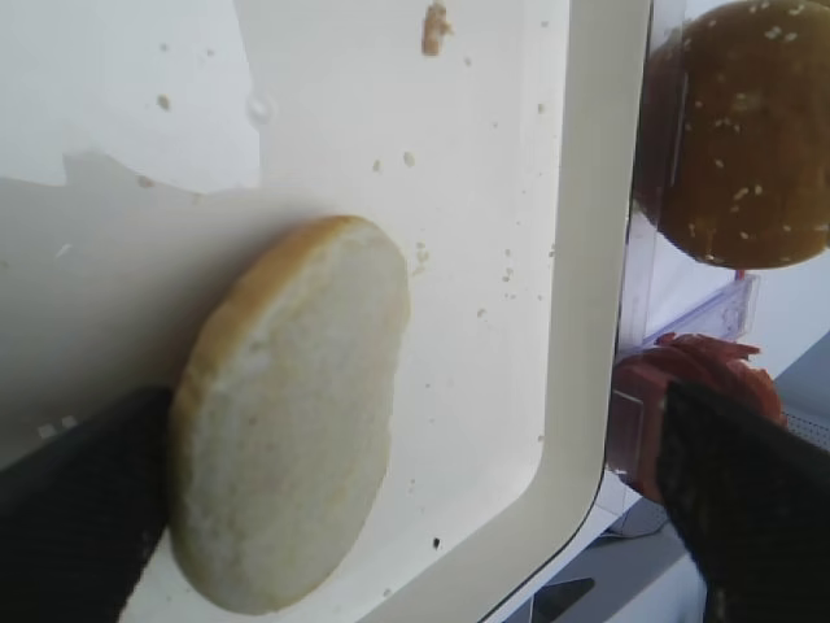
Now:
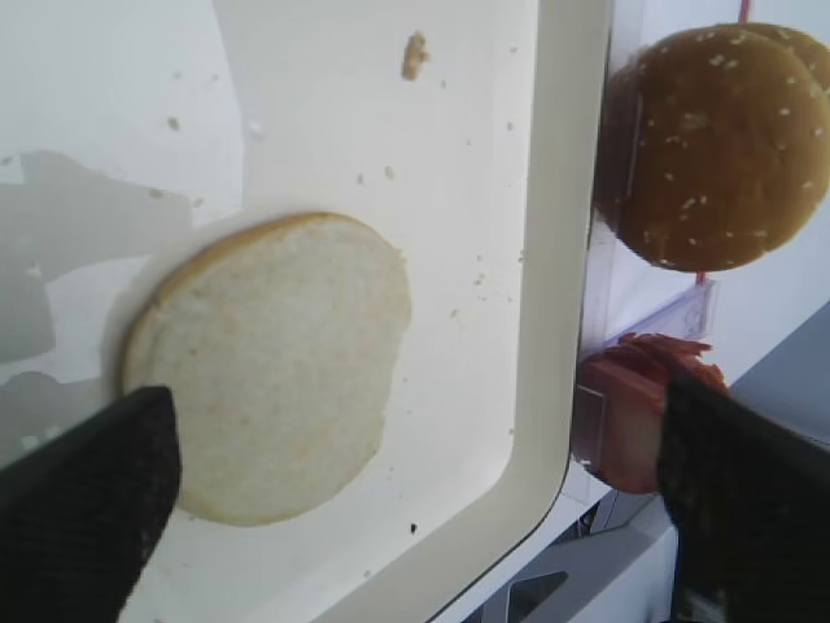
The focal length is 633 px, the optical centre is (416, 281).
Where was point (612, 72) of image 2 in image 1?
[653, 48]
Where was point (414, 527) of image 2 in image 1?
[437, 542]
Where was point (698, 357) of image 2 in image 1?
[744, 361]
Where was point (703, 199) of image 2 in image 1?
[758, 189]
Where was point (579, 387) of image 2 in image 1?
[615, 392]
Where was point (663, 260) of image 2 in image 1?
[710, 256]
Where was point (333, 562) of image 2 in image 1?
[350, 581]
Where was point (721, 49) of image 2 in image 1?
[778, 21]
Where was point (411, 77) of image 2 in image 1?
[432, 52]
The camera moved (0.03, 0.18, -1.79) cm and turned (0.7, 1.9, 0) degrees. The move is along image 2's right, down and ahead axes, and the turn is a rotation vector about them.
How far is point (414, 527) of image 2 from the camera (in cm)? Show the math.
Match in image 1: (437, 542)
Lens distortion: small
With the camera's turn undone = (437, 542) rotated by (-0.7, -1.9, 0) degrees = (416, 551)
Parallax in y = 551 - 527 = 24 px
Pixels from centre = 551 - 281 = 270 px
Depth = (focal length · move down - pixels from centre · move ahead) / parallax = (633 · 0.18 - 270 · (-1.79)) / 24 = (113.94 - (-483.3)) / 24 = 597.24 / 24 = 24.9 cm
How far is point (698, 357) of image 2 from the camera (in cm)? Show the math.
Match in image 1: (744, 361)
Lens distortion: small
With the camera's turn undone = (744, 361) rotated by (-0.7, -1.9, 0) degrees = (718, 367)
Parallax in x = 718 - 698 = 20 px
Pixels from centre = 718 - 416 = 302 px
Depth = (focal length · move right - pixels from centre · move ahead) / parallax = (633 · 0.03 - 302 · (-1.79)) / 20 = (18.99 - (-540.58)) / 20 = 559.57 / 20 = 28.0 cm
